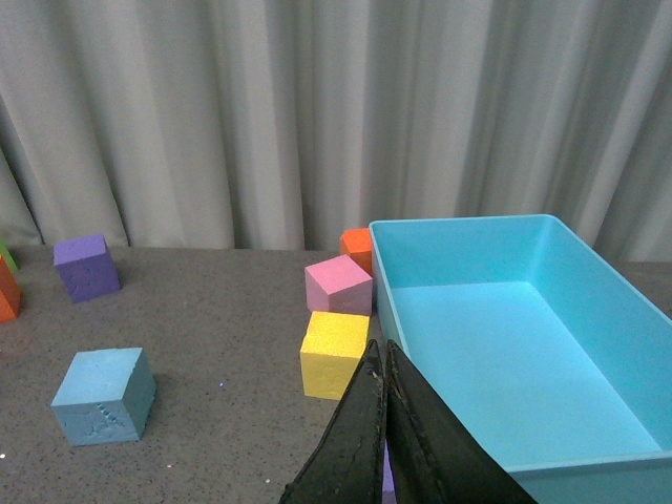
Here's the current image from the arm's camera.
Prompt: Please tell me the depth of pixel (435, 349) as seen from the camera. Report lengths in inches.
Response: 18.5 inches.

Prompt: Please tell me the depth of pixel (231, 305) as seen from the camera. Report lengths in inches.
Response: 21.4 inches.

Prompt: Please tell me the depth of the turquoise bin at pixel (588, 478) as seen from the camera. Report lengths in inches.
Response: 10.3 inches.

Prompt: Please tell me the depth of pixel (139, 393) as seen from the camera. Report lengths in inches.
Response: 14.9 inches.

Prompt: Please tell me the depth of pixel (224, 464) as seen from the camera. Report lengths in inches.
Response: 14.1 inches.

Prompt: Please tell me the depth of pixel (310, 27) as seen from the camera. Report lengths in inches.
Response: 21.1 inches.

